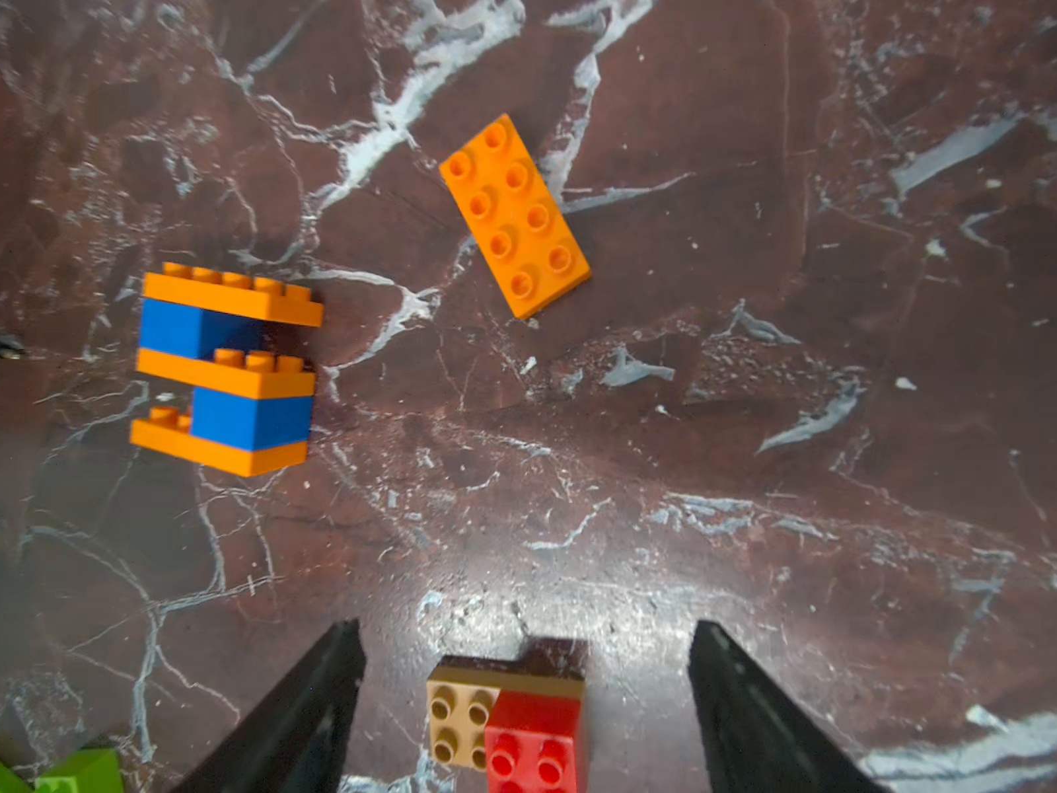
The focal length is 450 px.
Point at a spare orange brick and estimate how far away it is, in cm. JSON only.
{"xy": [514, 215], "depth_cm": 16.5}
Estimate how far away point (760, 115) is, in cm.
15.1
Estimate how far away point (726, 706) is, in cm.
7.9
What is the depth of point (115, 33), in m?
0.227
